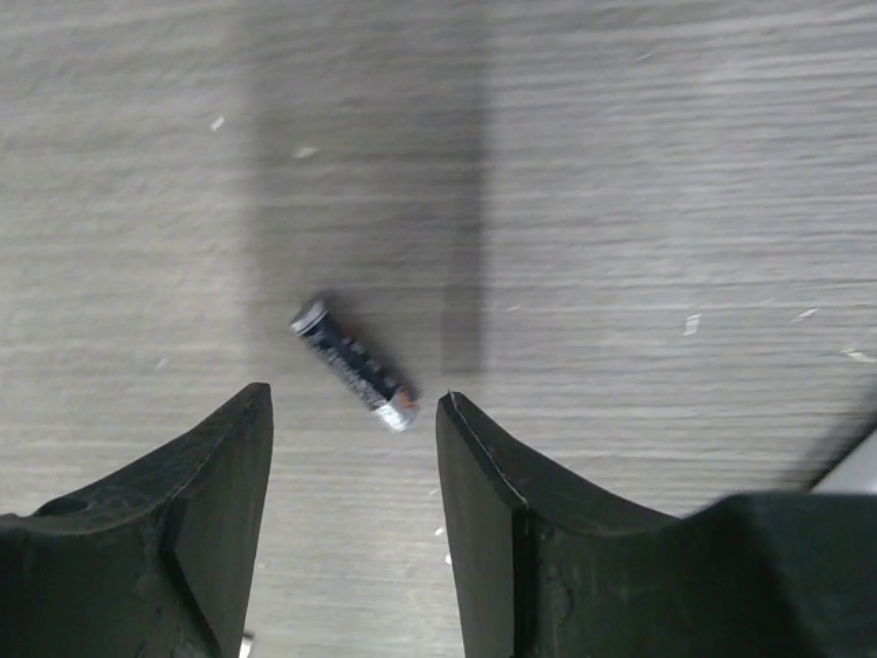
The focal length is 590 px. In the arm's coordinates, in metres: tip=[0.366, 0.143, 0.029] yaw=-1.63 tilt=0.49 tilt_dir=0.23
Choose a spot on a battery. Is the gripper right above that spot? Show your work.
Battery: pixel (343, 352)
Where the gripper would land: (360, 376)
Gap right in the image: about -0.004 m
Gap up in the image: about 0.007 m
Image right, in the arm's axes = (cos(yaw), sin(yaw)) = (cos(-1.63), sin(-1.63)) = (-0.059, -0.998)
Image up, in the arm's axes = (-sin(yaw), cos(yaw)) = (0.998, -0.059)
Move = gap right * image right + gap up * image up = -0.004 * (-0.059, -0.998) + 0.007 * (0.998, -0.059) = (0.007, 0.004) m
New position = tip + move = (0.366, 0.143) + (0.007, 0.004) = (0.373, 0.147) m
Distance to move = sqrt(0.007^2 + 0.004^2) = 0.008 m
Lined up (within 0.02 m)? 0.008 < 0.02, so yes
